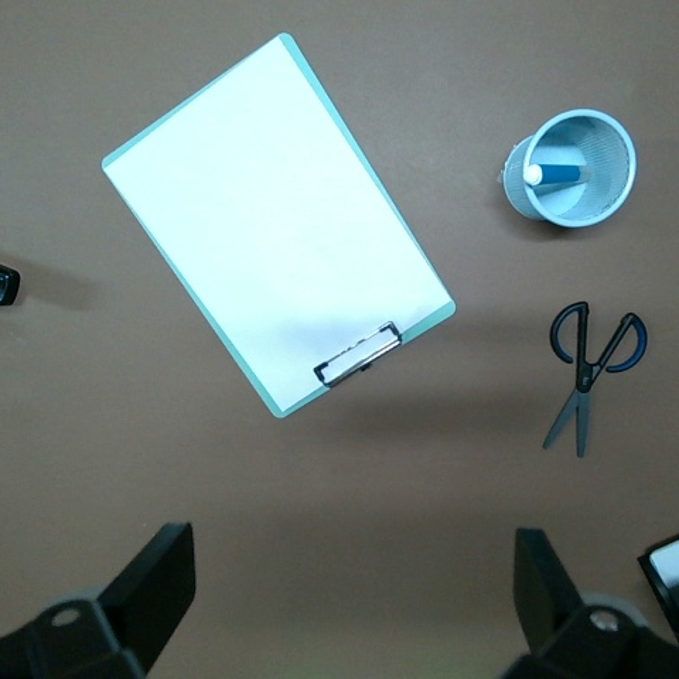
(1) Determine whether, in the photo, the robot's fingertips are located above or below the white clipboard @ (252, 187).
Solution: Below.
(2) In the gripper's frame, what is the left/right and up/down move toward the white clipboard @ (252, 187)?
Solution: Left by 4.9in and up by 6.5in.
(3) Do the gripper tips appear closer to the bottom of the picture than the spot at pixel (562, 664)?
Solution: No.
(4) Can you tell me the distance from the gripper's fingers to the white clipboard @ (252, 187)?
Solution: Approximately 17.4in.
